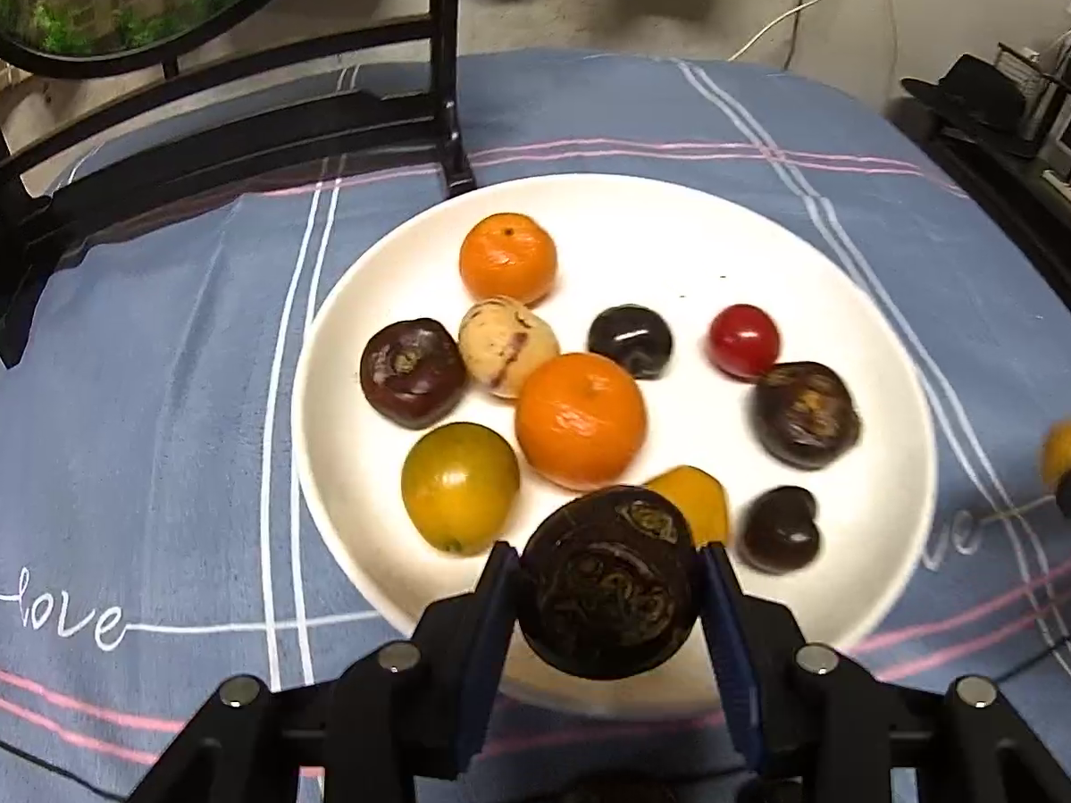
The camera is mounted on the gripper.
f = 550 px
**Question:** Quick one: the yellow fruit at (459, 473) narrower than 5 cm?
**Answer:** yes

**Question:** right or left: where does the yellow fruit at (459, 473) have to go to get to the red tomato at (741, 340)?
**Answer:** right

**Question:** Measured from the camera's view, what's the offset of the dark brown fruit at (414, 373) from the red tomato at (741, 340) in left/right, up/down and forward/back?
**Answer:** 13 cm left; 2 cm down; 3 cm back

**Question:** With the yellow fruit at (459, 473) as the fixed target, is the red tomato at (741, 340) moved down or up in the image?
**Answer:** down

